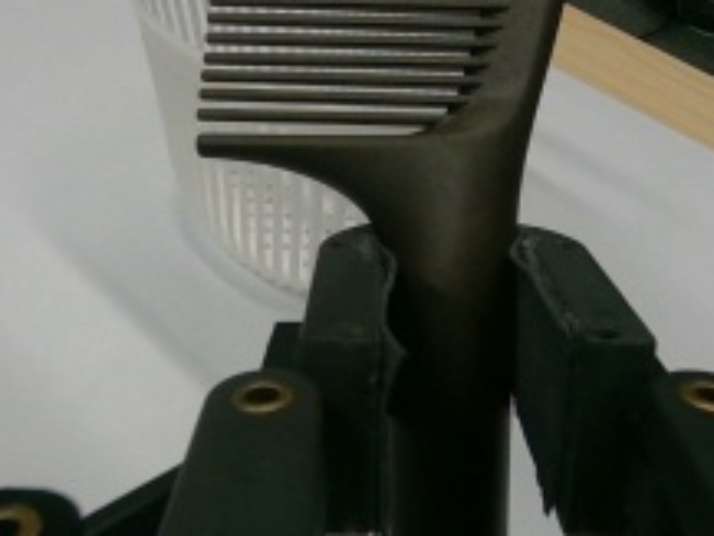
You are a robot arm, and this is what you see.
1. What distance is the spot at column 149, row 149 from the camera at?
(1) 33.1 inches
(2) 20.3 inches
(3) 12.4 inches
3
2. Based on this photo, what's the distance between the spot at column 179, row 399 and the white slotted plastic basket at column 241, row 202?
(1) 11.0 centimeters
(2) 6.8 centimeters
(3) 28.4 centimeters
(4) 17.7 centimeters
2
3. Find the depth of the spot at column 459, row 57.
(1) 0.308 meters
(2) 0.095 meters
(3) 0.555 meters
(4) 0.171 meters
2
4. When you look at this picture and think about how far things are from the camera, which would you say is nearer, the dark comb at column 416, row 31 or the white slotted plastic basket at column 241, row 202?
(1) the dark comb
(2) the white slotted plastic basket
1
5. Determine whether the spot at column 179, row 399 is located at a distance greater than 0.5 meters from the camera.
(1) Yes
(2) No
2
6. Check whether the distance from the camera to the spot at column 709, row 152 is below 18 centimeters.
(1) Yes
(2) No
2
